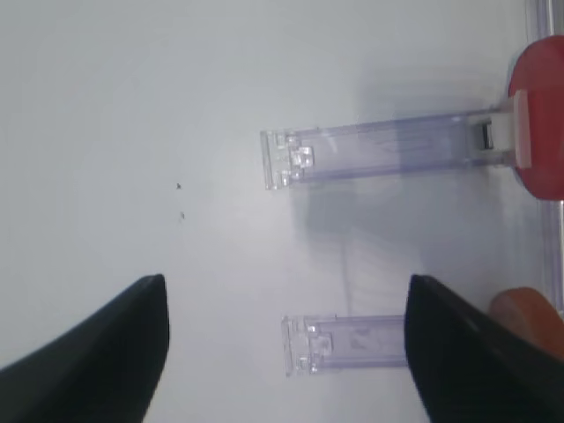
What vertical jog, in the tool frame, puts the fingertips in line with the tomato slice at (542, 115) in meters?
Answer:
0.028 m up
What's the camera depth reading for the tomato slice at (542, 115) in meters?
Answer:
approximately 0.208 m
does the gripper need to shift left to line up with the tomato slice at (542, 115)
Reply YES or NO.
Answer:
NO
